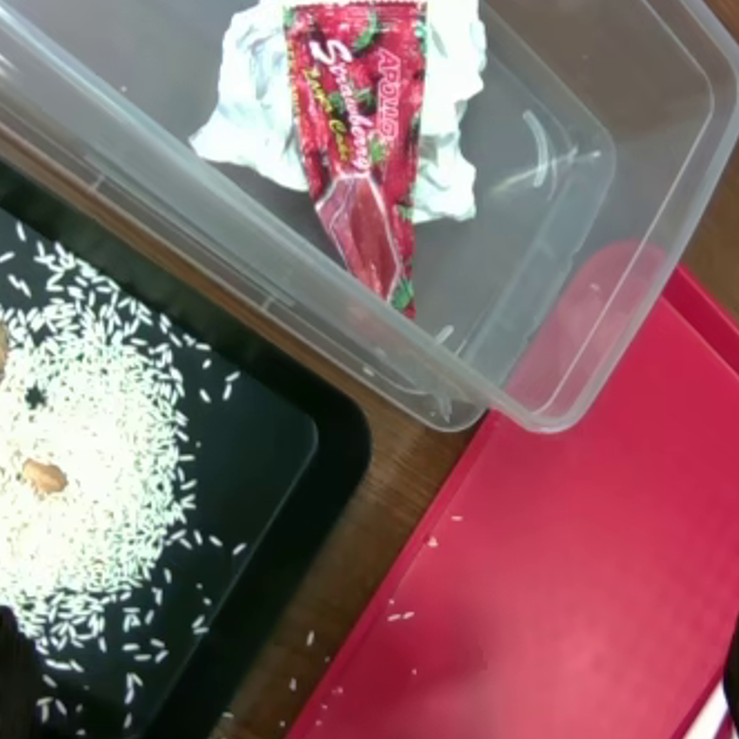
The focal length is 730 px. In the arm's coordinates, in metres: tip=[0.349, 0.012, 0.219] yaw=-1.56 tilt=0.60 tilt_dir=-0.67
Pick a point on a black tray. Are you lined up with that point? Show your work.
Black tray: pixel (274, 497)
Going straight down, the gripper lands at: (163, 464)
Error right in the picture ≈ 0.050 m
Error up in the picture ≈ -0.017 m
Picture right, in the arm's axes = (cos(yaw), sin(yaw)) = (cos(-1.56), sin(-1.56)) = (0.011, -1.000)
Picture up, in the arm's axes = (-sin(yaw), cos(yaw)) = (1.000, 0.011)
Move = error right × picture right + error up × picture up = 0.050 × (0.011, -1.000) + (-0.017) × (1.000, 0.011) = (-0.016, -0.050) m
Target = tip + move = (0.349, 0.012) + (-0.016, -0.050) = (0.333, -0.038) m
Distance to move = √((-0.016)² + (-0.050)²) = 0.052 m
Lined up (within 0.02 m)? 0.052 ≥ 0.02, so no
